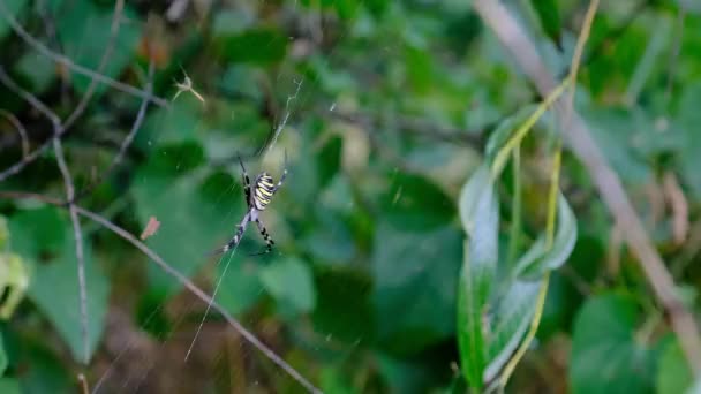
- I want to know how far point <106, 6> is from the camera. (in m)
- approximately 0.495 meters
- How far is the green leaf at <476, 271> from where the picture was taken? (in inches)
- approximately 15.5 inches
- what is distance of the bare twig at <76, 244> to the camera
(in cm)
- approximately 40.8 centimeters
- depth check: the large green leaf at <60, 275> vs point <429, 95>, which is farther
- point <429, 95>
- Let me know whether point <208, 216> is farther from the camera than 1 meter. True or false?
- false
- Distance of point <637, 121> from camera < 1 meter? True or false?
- true
